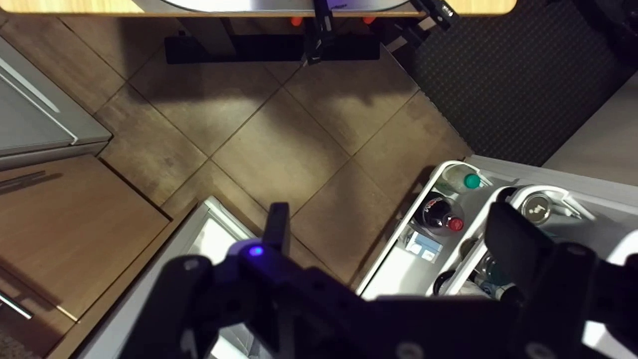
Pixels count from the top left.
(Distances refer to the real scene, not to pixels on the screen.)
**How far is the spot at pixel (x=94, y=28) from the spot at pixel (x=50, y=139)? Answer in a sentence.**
Taking depth into account, the spot at pixel (x=94, y=28) and the spot at pixel (x=50, y=139) are 18.6in apart.

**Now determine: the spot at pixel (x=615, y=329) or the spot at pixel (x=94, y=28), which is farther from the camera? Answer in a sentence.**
Between the spot at pixel (x=615, y=329) and the spot at pixel (x=94, y=28), the one lying at greater depth is the spot at pixel (x=94, y=28).

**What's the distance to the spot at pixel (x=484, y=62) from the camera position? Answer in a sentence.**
From the look of it, the spot at pixel (x=484, y=62) is 52.8in from the camera.

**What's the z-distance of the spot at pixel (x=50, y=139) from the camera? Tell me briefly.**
The depth of the spot at pixel (x=50, y=139) is 33.0in.

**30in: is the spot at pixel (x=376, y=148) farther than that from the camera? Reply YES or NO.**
YES

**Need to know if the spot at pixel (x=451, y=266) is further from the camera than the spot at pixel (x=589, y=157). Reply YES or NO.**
NO

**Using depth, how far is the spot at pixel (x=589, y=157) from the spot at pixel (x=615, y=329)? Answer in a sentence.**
Taking depth into account, the spot at pixel (x=589, y=157) and the spot at pixel (x=615, y=329) are 57.4in apart.

